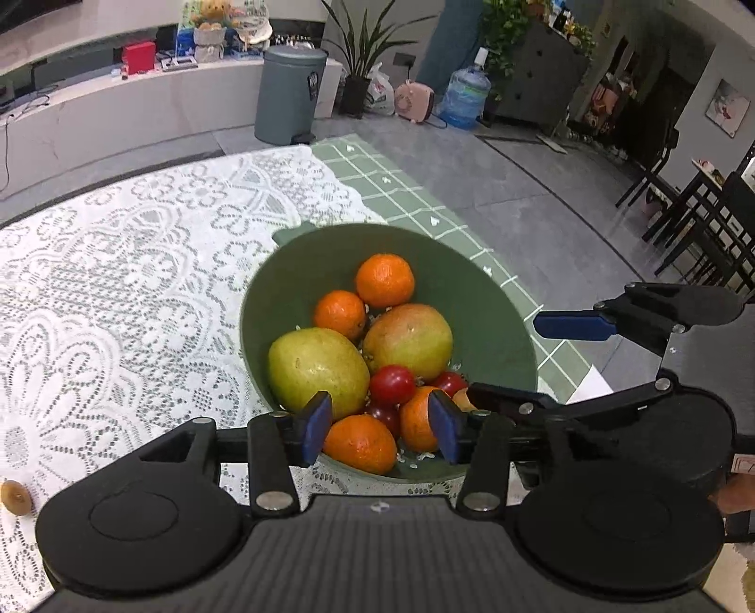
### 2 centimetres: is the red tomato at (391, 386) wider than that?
Yes.

